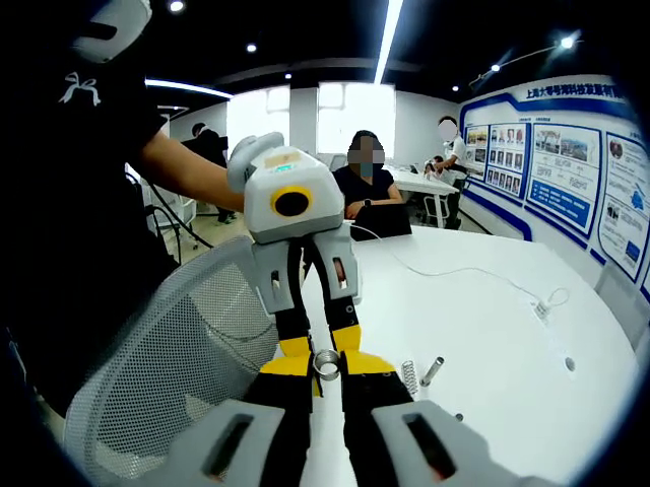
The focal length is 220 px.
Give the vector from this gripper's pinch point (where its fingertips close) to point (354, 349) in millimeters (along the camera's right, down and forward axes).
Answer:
(15, 9, 15)

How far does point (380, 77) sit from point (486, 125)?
6.871ft

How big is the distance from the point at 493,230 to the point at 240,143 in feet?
11.98

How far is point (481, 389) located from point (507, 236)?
3.11 metres

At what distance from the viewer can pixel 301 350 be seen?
139 mm

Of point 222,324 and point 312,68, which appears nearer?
point 222,324

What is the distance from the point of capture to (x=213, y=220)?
3.09 m

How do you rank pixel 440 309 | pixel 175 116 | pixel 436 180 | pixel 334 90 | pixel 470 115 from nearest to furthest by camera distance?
pixel 440 309
pixel 436 180
pixel 470 115
pixel 334 90
pixel 175 116

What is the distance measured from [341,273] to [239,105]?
18.269 feet

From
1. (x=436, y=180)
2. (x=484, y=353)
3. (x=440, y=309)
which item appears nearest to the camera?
(x=484, y=353)

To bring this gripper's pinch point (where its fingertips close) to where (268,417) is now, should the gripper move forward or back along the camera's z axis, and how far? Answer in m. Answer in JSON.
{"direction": "back", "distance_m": 0.078}

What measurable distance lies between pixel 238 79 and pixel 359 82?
2.56 m

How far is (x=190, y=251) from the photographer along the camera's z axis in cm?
210.6

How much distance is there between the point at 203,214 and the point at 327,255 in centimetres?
381.0

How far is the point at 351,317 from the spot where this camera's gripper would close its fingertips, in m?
0.03

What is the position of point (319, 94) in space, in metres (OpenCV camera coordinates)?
(-0.197, -3.345, 3.699)

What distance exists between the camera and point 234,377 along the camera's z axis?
263 millimetres

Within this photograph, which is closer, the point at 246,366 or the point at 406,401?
the point at 406,401

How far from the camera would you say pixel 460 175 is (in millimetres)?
2108

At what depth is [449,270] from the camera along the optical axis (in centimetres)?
50.2

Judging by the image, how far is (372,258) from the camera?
1.835ft

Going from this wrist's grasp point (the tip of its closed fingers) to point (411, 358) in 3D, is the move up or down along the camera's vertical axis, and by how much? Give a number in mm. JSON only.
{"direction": "down", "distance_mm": 103}

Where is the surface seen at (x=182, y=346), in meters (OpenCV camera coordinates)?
(-0.185, 0.122, 0.205)

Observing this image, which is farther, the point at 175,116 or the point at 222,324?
the point at 175,116

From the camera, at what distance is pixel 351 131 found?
397.0 cm

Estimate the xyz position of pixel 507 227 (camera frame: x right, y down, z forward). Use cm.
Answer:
(254.7, -32.8, 225.2)

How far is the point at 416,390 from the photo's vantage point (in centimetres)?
22.5
